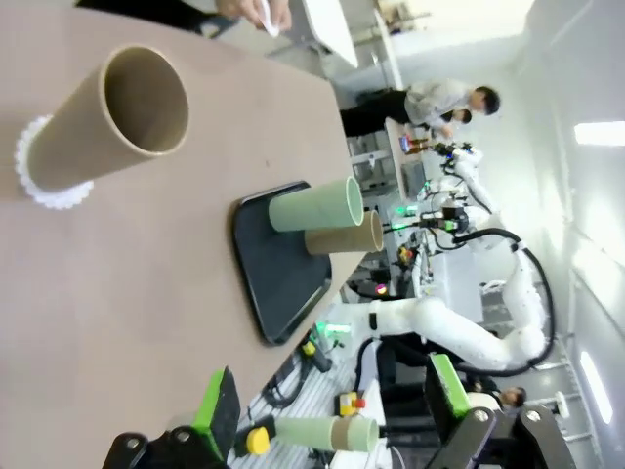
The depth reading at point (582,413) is 2.6 metres.
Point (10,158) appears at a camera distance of 0.2 metres.
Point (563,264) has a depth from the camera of 3.7 metres.
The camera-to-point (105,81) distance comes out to 0.2 metres.
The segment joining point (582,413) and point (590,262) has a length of 1.6 metres.
